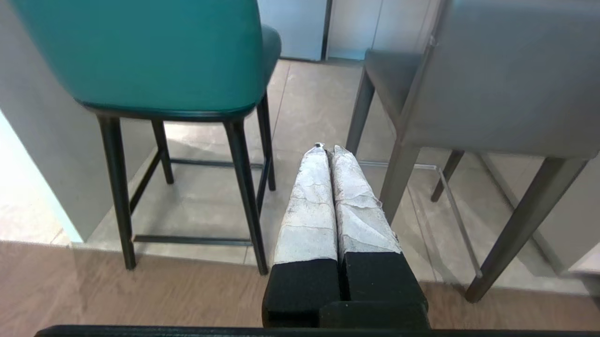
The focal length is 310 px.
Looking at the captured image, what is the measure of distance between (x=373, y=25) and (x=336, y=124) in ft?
3.202

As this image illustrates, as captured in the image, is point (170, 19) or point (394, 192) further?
point (394, 192)

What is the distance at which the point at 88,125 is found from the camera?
2.935 ft

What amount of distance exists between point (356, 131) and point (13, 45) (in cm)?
86.6

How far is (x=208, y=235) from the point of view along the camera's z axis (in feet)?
3.267

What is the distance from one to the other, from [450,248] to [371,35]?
1.664 m

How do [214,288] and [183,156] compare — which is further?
[183,156]

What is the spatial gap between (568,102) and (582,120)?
5.1cm

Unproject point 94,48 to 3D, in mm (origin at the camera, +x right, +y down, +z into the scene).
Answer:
(-312, -188, 453)

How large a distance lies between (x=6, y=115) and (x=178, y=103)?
17.08 inches

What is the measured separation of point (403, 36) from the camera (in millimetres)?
2129

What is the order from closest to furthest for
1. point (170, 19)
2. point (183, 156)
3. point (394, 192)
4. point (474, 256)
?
point (170, 19), point (394, 192), point (474, 256), point (183, 156)

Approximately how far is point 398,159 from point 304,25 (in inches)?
69.38

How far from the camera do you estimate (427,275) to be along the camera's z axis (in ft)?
3.095

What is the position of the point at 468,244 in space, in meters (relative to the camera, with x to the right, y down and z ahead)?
(0.500, 0.214, 0.899)

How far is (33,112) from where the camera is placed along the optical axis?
70.8 cm

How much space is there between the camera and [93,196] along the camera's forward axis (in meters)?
0.946

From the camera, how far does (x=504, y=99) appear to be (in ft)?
1.598

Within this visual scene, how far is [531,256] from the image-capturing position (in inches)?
40.27

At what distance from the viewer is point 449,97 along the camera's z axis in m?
0.487

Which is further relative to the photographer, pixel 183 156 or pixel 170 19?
pixel 183 156

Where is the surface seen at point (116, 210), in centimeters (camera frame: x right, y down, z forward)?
(-45.8, 9.3, 75.0)

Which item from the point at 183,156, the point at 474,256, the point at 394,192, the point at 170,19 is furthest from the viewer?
the point at 183,156
